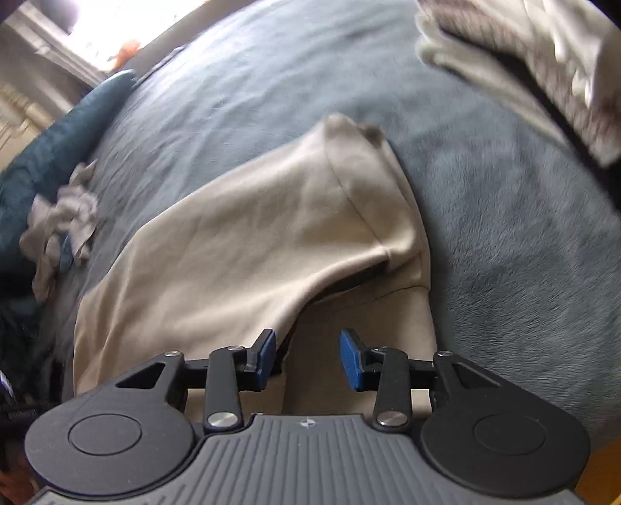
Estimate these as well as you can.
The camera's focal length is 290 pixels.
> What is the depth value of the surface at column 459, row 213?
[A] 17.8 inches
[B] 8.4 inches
[B] 8.4 inches
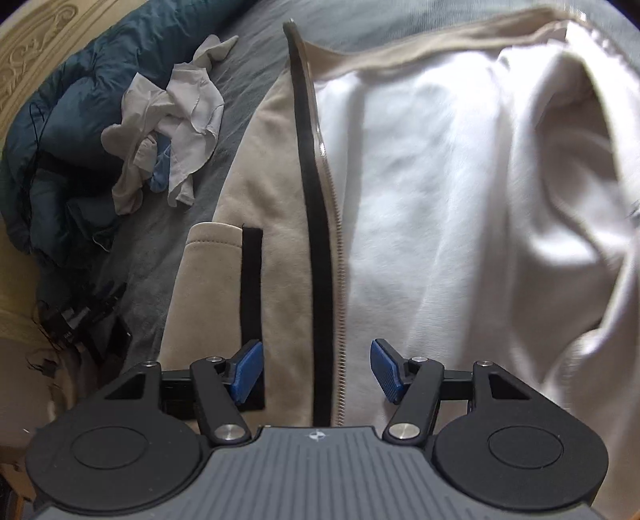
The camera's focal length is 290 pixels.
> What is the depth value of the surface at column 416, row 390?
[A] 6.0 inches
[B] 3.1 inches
[B] 3.1 inches
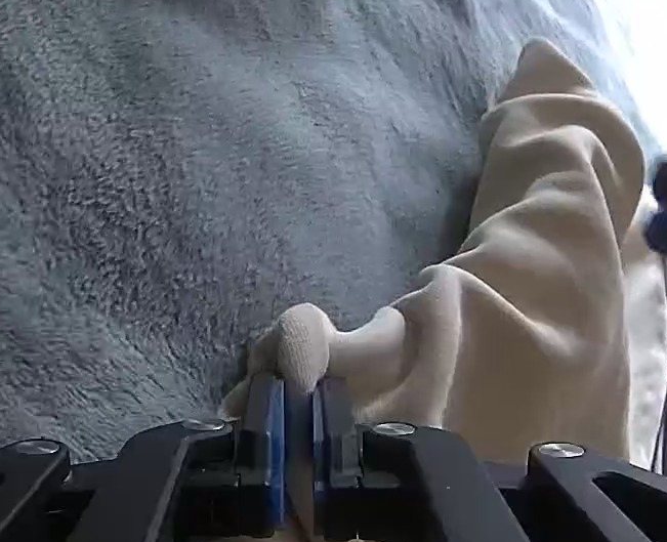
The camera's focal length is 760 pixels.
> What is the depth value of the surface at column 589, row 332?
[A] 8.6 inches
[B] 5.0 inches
[A] 8.6 inches
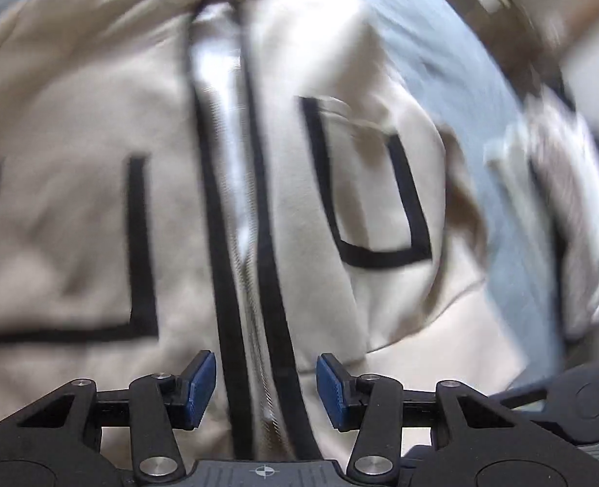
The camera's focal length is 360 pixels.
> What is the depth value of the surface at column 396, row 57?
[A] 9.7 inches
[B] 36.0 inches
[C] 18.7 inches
[C] 18.7 inches
